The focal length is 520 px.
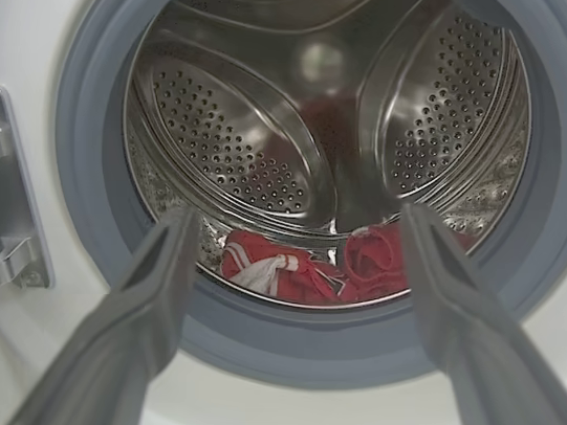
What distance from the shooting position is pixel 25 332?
0.391 metres

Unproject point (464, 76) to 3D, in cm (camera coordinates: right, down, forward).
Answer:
(24.2, -18.2, 67.6)

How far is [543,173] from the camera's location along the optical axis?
1.127 feet

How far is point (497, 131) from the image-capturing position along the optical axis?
68.9 centimetres

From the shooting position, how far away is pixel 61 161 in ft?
1.092

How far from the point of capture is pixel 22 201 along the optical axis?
347 millimetres

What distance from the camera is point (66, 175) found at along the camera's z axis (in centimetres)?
33.7

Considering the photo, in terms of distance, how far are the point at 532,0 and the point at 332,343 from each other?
0.286 metres

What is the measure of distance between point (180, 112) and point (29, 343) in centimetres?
41.4

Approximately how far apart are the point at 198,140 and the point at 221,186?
0.250 ft

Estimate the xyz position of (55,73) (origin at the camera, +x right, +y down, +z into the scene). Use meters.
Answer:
(-0.136, -0.083, 0.310)

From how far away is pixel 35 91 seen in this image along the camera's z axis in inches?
12.40

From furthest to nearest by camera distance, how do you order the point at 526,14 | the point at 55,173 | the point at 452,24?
the point at 452,24, the point at 55,173, the point at 526,14

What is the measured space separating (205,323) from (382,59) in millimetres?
433

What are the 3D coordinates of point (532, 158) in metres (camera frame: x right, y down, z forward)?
(0.179, -0.039, 0.362)

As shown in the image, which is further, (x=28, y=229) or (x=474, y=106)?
(x=474, y=106)

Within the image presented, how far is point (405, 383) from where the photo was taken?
15.88 inches

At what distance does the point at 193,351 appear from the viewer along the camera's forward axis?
396 mm

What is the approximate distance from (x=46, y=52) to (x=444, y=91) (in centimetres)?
52.8

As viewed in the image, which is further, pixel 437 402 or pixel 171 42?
pixel 171 42

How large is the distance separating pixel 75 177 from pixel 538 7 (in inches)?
11.50

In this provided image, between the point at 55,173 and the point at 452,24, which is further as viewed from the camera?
the point at 452,24

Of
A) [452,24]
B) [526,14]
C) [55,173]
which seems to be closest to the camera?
[526,14]
